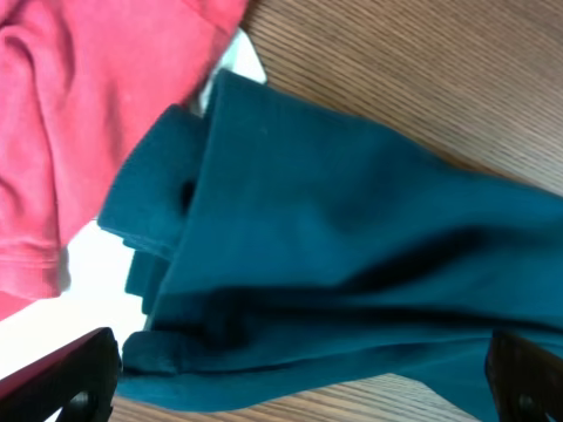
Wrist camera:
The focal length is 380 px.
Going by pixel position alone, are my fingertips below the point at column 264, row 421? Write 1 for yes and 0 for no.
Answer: 0
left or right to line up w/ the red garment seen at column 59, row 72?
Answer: left
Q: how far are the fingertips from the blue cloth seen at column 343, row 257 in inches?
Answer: 3.3
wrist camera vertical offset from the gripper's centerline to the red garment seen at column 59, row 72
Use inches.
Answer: 2.2 up
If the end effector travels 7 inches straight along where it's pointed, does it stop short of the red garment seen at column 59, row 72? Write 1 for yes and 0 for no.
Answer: 0
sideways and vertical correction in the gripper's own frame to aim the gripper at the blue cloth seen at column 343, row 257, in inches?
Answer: 0.7 right / 0.9 down
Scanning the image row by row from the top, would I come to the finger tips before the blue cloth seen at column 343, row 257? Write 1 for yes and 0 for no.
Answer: 0
